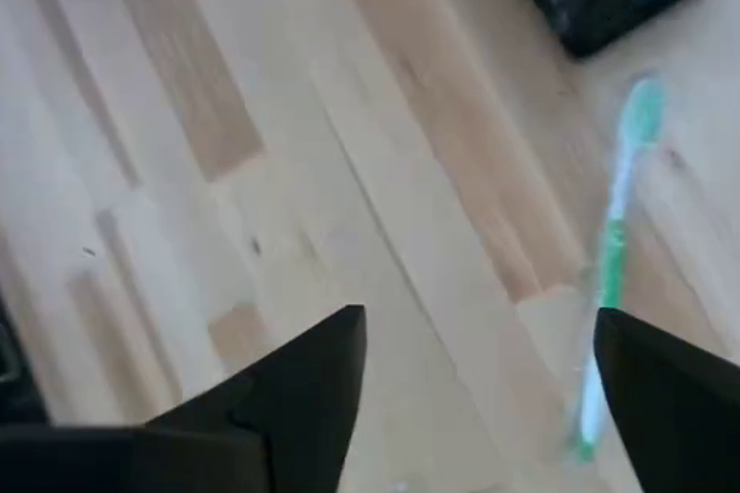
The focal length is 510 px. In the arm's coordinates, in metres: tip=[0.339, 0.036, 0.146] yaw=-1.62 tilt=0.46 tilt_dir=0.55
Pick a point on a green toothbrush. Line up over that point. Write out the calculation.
Green toothbrush: at (611, 255)
Where the gripper would land: (535, 283)
Error right in the picture ≈ 0.036 m
Error up in the picture ≈ 0.015 m
Picture right, in the arm's axes = (cos(yaw), sin(yaw)) = (cos(-1.62), sin(-1.62)) = (-0.049, -0.999)
Picture up, in the arm's axes = (-sin(yaw), cos(yaw)) = (0.999, -0.049)
Move = error right × picture right + error up × picture up = 0.036 × (-0.049, -0.999) + 0.015 × (0.999, -0.049) = (0.013, -0.037) m
Goal = tip + move = (0.339, 0.036) + (0.013, -0.037) = (0.352, -0.001) m
Length of the move = √(0.013² + (-0.037)²) = 0.039 m
Lined up before moving (within 0.02 m)? 0.039 ≥ 0.02, so no
